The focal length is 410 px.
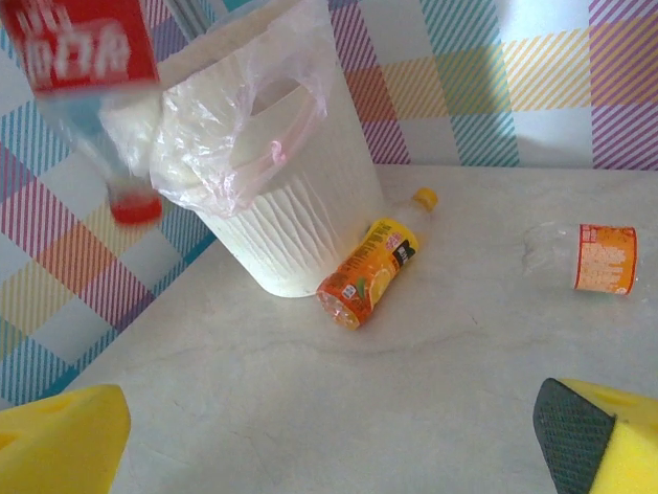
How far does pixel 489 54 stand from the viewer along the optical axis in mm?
489

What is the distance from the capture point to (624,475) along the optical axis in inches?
2.63

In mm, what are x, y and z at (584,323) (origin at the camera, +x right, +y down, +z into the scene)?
(227, 68, 364)

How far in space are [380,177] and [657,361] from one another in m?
0.452

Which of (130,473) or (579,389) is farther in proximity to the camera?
(130,473)

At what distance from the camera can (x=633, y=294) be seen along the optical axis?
0.365 metres

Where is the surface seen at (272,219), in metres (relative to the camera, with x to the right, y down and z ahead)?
(-0.062, -0.030, 0.449)

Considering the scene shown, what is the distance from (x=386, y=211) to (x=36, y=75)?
41.6cm

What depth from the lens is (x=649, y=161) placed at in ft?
1.527

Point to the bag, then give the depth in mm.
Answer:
(220, 133), 360 mm

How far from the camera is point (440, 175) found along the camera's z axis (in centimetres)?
61.9

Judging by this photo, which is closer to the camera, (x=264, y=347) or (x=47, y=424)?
(x=47, y=424)

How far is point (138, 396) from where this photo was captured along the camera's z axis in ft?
1.764

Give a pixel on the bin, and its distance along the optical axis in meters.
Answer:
[299,220], 0.458 meters

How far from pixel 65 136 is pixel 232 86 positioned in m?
0.160

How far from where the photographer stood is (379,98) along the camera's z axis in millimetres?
631

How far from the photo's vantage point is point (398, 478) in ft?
1.095

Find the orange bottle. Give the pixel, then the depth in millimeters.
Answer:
(370, 274), 451 millimeters

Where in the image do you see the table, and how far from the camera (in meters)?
(434, 384), 0.381 meters

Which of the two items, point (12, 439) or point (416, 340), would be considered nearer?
point (12, 439)

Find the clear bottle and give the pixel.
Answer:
[586,259]

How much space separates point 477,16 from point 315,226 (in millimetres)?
302
